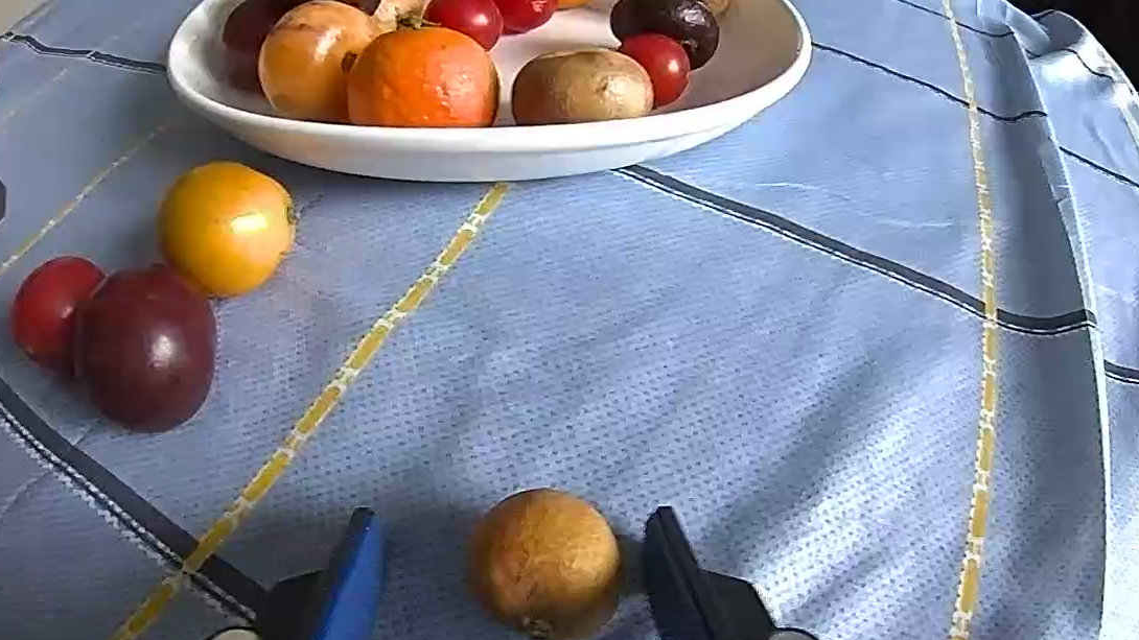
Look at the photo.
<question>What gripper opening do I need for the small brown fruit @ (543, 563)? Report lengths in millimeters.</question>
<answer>28 millimeters</answer>
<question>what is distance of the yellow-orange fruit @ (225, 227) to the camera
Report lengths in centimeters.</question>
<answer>14.9 centimeters</answer>
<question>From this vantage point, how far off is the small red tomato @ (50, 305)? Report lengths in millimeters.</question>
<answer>140 millimeters</answer>
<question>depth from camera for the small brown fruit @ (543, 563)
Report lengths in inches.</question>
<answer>4.1 inches</answer>
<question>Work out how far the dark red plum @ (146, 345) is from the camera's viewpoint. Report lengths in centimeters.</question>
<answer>12.8 centimeters</answer>
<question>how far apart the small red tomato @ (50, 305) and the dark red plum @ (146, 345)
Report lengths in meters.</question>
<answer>0.045 meters</answer>
